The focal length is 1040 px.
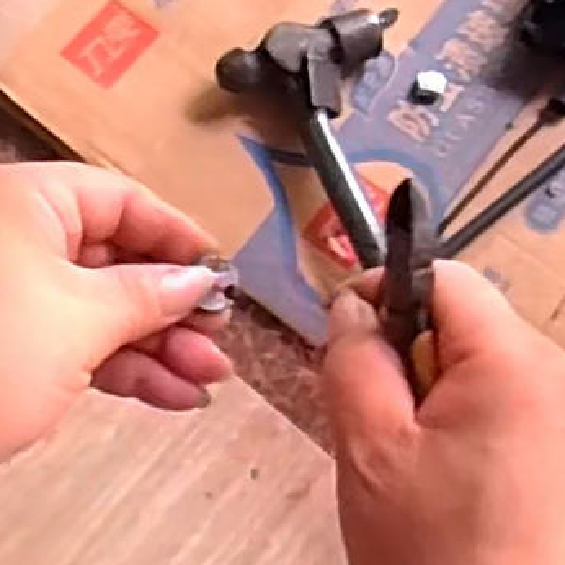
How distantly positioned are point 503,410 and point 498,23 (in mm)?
563

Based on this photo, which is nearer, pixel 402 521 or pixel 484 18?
pixel 402 521

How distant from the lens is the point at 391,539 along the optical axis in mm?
278

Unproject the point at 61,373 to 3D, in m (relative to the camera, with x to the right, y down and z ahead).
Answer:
(-0.060, 0.024, 0.281)

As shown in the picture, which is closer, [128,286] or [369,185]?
[128,286]

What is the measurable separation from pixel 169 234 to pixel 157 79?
44.8cm

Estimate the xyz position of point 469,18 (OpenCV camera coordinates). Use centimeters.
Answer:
(14.1, -19.9, 78.0)

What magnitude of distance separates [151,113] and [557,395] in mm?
519

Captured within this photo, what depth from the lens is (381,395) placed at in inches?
11.56

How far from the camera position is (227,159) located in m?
0.734

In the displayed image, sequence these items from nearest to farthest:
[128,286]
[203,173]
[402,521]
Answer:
[402,521]
[128,286]
[203,173]

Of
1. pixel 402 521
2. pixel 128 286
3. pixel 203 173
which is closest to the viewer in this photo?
pixel 402 521

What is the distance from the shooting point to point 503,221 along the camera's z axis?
746 millimetres

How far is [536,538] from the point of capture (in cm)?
26.7

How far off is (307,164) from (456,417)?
46.3 cm

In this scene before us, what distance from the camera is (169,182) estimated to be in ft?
2.393

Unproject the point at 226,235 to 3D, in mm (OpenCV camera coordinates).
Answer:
(-39, -32, 716)

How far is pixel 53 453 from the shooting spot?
2.359 feet

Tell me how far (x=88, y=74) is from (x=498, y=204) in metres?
0.311

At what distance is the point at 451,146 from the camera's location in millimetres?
759

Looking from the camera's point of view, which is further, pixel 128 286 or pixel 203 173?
pixel 203 173

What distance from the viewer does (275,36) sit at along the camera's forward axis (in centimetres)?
72.5

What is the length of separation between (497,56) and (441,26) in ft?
0.155
